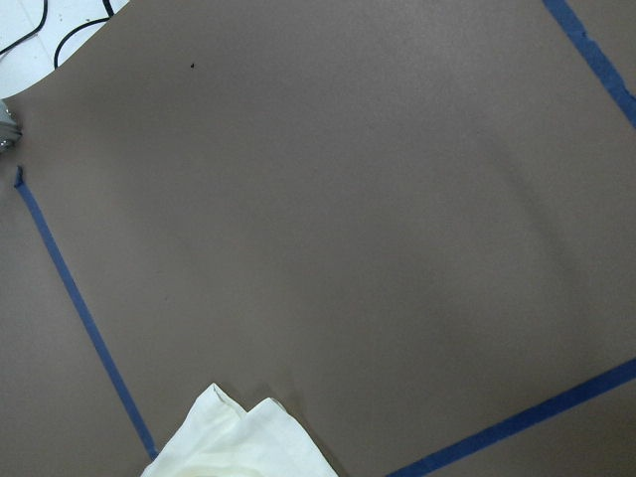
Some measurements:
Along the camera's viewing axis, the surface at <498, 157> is 0.28 m out.
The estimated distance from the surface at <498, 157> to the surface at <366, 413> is 0.18 m.
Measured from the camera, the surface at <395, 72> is 0.30 m away.
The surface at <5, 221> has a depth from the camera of 0.40 m.
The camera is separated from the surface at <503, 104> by 0.28 m.
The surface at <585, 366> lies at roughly 0.27 m from the camera.
